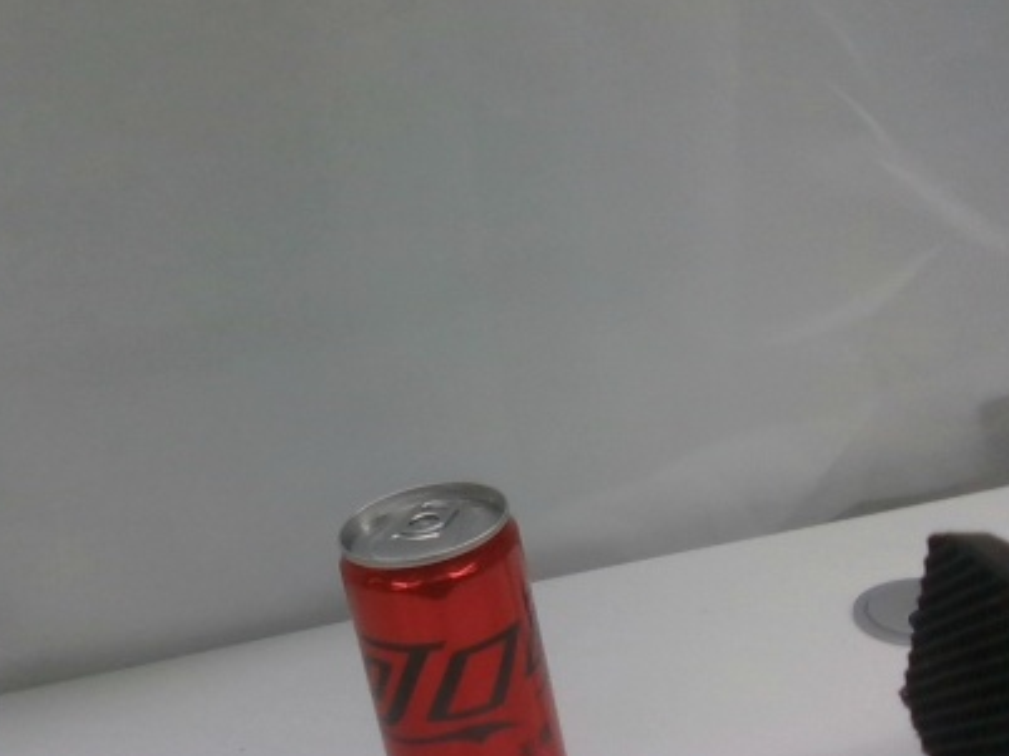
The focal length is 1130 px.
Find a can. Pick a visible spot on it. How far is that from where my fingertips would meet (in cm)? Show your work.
Where the fingertips would meet: at (460, 634), depth ≈ 11.9 cm
Can: at (448, 621), depth ≈ 30.3 cm
Ahead = object depth - fingertip depth = 30.3 - 11.9 = 18.4 cm
Right of the fingertips ≈ 0.8 cm
Down from the fingertips ≈ 4.6 cm
Straight-line distance = √(ahead² + right² + down²) = √(18.4² + 0.8² + 4.6²) = 19.0 cm
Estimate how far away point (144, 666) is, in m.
0.611
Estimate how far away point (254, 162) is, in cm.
55.5
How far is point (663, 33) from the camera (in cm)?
55.4
